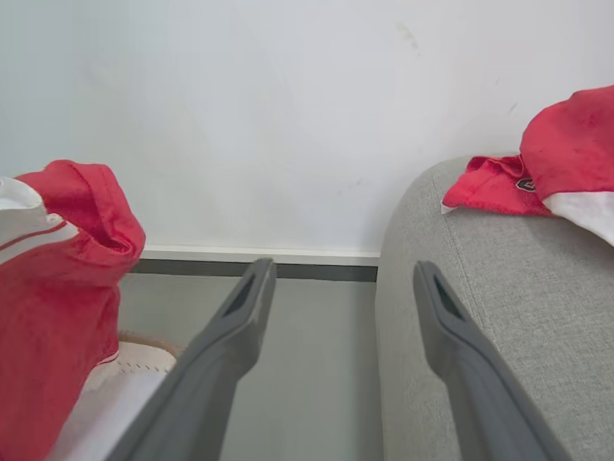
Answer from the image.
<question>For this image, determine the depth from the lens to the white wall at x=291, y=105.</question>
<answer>0.507 m.</answer>
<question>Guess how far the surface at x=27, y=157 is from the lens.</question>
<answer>0.600 m.</answer>
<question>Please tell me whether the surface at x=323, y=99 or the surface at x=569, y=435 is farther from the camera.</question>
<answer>The surface at x=323, y=99.</answer>
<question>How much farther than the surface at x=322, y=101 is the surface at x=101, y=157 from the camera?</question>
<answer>0.085 m.</answer>
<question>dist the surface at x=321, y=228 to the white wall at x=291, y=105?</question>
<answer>0.217 m.</answer>
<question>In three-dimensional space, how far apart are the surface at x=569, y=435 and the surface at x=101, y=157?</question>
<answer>0.660 m.</answer>
